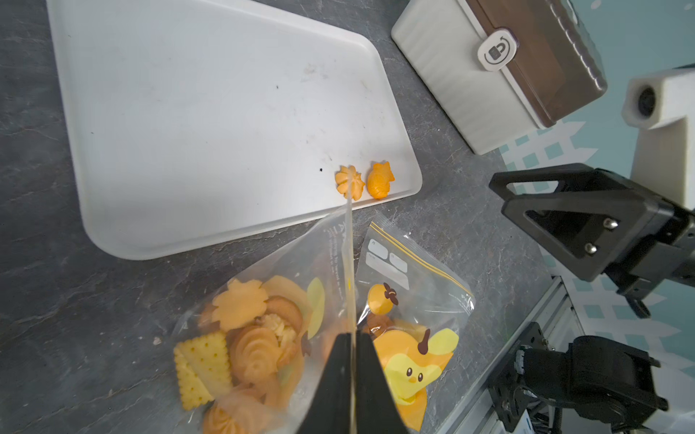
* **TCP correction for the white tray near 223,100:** left 13.4 centimetres, up 7.0 centimetres
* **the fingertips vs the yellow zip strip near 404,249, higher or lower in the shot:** lower
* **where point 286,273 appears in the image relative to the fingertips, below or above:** above
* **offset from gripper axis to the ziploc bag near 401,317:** right 5.2 centimetres, down 11.4 centimetres
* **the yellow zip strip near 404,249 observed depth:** 32.8 centimetres
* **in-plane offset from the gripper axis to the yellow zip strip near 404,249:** right 7.3 centimetres, down 10.4 centimetres
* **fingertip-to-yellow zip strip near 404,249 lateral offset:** right 7.3 centimetres
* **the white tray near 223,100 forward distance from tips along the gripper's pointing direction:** 21.4 centimetres
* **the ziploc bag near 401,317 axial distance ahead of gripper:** 11.2 centimetres
